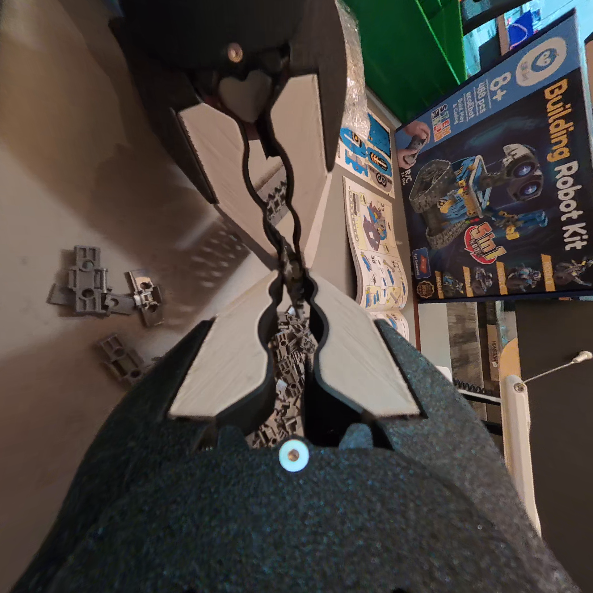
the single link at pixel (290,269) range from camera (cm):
14.6
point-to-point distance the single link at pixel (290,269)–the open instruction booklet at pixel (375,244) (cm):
25.5
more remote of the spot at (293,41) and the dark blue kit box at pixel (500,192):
dark blue kit box at pixel (500,192)
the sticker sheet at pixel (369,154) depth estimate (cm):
39.1
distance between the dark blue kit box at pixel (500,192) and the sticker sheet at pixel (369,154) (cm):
19.3
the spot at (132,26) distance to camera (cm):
9.5
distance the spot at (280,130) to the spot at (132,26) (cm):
6.4
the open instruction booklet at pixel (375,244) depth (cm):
36.3
